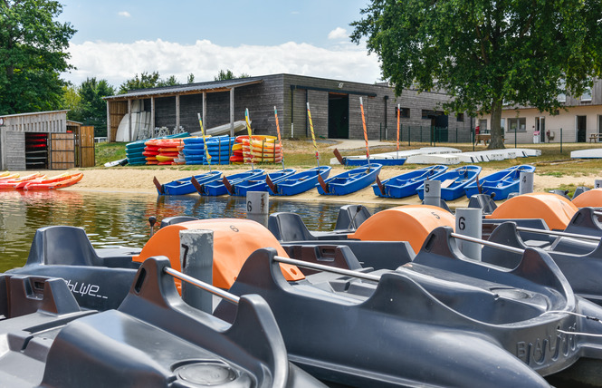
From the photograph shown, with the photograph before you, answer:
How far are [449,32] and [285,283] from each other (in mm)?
26244

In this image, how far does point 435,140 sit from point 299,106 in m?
12.0

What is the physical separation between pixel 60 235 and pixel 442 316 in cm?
376

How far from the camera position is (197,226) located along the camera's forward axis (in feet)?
16.9

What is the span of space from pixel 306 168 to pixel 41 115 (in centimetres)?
1788

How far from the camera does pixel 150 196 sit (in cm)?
2300

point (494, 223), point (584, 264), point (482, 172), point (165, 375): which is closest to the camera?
point (165, 375)

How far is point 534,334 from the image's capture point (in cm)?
391

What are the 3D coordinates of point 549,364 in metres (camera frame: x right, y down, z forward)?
(1.61, 1.11, 4.09)

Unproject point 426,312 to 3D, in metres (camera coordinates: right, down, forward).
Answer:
(0.73, 0.68, 3.64)

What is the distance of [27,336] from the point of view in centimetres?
404

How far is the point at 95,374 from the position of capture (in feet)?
10.5

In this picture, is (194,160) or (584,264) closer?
(584,264)

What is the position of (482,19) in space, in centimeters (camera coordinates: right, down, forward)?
(813, -779, 2809)

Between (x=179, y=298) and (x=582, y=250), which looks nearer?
(x=179, y=298)

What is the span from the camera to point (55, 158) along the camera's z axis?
36.0 meters

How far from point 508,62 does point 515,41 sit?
1242mm

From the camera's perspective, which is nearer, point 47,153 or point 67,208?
point 67,208

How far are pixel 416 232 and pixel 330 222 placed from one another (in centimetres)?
775

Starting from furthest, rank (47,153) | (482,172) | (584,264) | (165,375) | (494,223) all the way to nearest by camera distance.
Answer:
(47,153)
(482,172)
(494,223)
(584,264)
(165,375)

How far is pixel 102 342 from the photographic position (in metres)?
3.28

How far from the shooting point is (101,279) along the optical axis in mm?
5094

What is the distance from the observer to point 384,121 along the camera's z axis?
46750 millimetres
